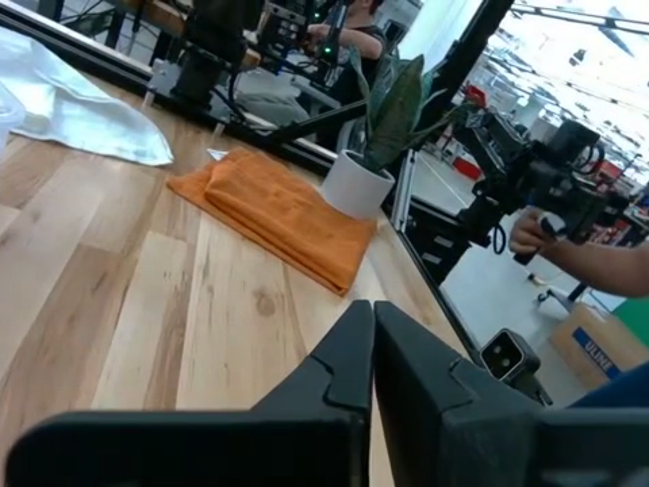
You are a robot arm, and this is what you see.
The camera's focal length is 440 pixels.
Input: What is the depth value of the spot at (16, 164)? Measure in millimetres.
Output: 371 millimetres.
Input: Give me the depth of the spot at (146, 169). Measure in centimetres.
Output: 47.5 centimetres.
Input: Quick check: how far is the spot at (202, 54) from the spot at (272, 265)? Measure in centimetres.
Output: 38.5 centimetres.
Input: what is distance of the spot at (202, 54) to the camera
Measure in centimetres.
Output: 64.8 centimetres.
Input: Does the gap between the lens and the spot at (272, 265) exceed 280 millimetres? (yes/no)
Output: Yes.
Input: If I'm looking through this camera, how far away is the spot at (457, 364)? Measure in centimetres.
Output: 7.1 centimetres.
